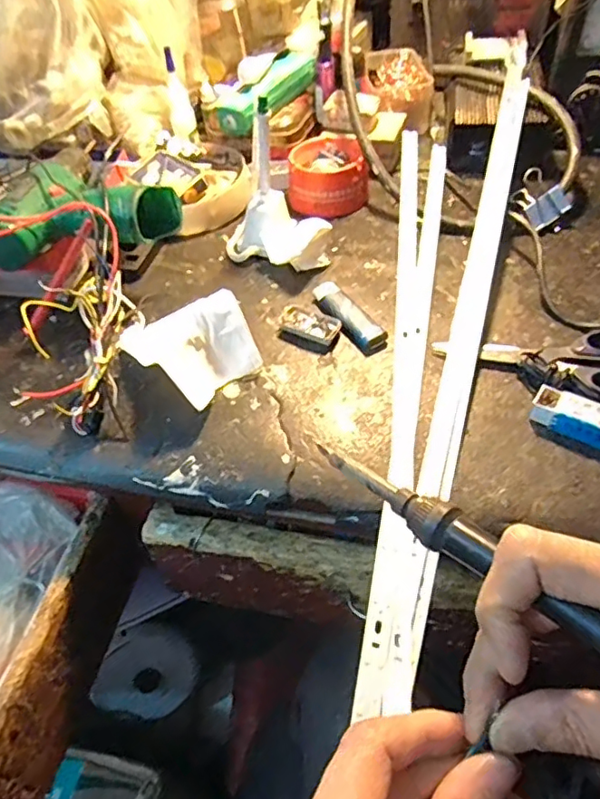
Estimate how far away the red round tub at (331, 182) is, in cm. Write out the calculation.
Edges: (328, 132), (328, 220)
True size ≈ 9.4 cm
Apparent size = 220 − 132 = 88 px
Focal length ≈ 560 px
Distance from the camera = focal length × true size / apparent size = 560 × 9.4 / 88 = 59.8 cm
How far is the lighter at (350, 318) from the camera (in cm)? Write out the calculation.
Edges: (318, 285), (381, 349)
True size ≈ 7.6 cm
Apparent size = √((381 − 318)² + (349 − 285)²) = 90 px
Distance from the camera = focal length × true size / apparent size = 560 × 7.6 / 90 = 47.3 cm
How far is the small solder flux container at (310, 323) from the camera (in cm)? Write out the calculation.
Edges: (280, 315), (339, 334)
True size ≈ 5.2 cm
Apparent size = √((339 − 280)² + (334 − 315)²) = 62 px
Distance from the camera = focal length × true size / apparent size = 560 × 5.2 / 62 = 47.0 cm
